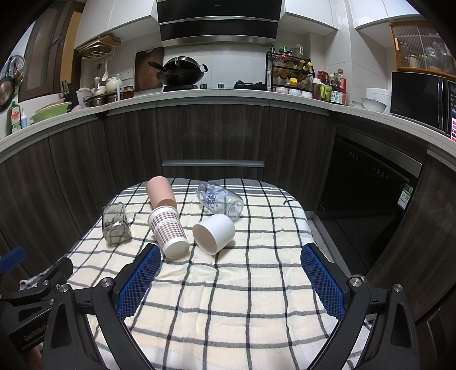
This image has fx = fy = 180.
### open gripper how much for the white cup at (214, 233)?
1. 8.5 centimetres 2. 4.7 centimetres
1.

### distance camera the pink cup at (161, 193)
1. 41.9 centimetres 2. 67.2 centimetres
1.

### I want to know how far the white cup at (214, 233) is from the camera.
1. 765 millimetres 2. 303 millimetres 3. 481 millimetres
2.

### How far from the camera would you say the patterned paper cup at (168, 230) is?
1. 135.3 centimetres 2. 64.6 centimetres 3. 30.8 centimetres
3.

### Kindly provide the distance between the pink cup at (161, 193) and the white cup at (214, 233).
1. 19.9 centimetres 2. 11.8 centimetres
1.

